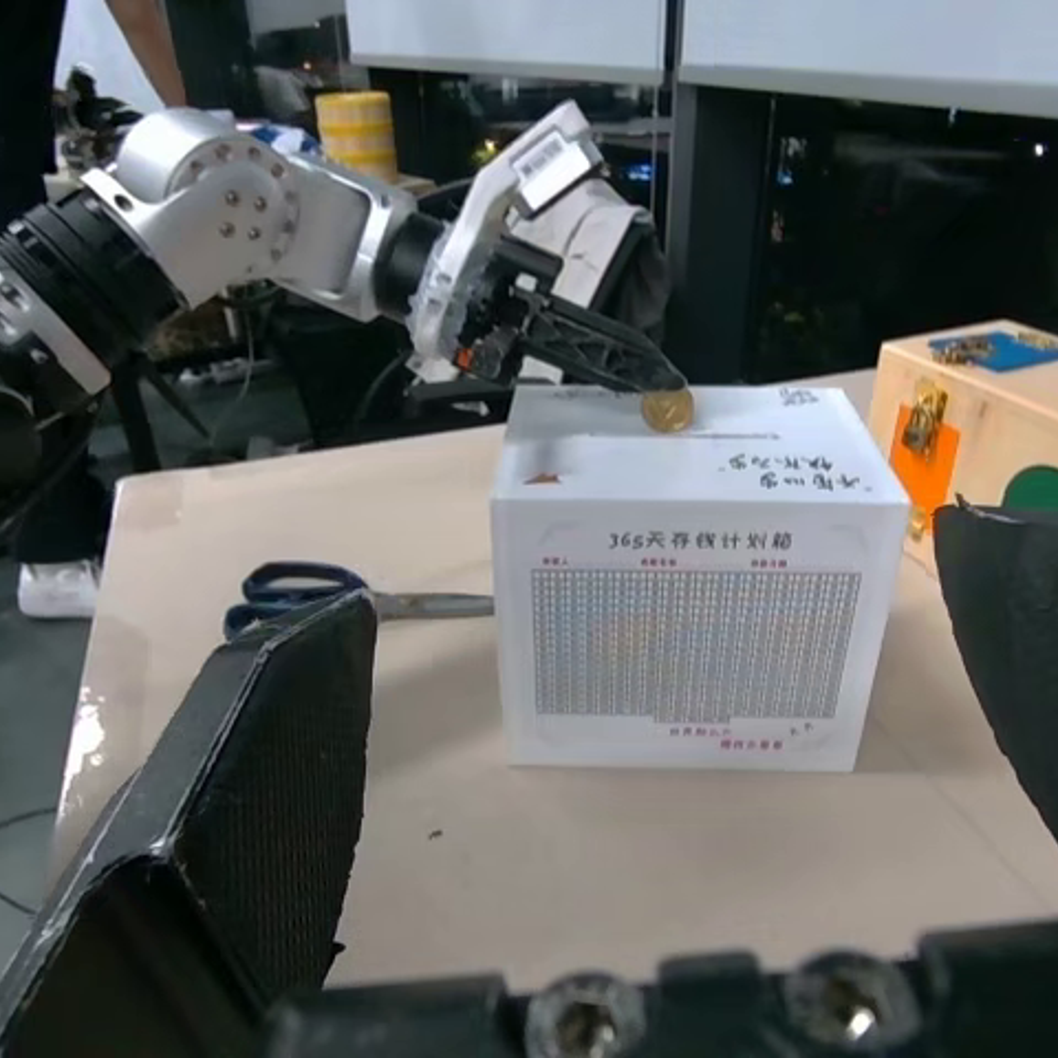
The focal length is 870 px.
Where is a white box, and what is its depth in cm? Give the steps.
Pixel: (697, 578)
Edge pixels: (494, 577), (893, 580)
Size in the image = √((893 − 494)² + (580 − 577)²) = 399 px
Actual size ≈ 16.0 cm
Depth = focal length × actual size ÷ size in the image = 870 × 16.0 ÷ 399 = 34.9 cm
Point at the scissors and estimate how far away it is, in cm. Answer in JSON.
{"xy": [276, 589], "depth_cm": 50.4}
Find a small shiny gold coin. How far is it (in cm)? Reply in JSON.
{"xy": [668, 408], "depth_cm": 39.1}
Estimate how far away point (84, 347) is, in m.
0.32
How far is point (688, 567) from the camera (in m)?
0.35
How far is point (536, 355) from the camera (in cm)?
38.3
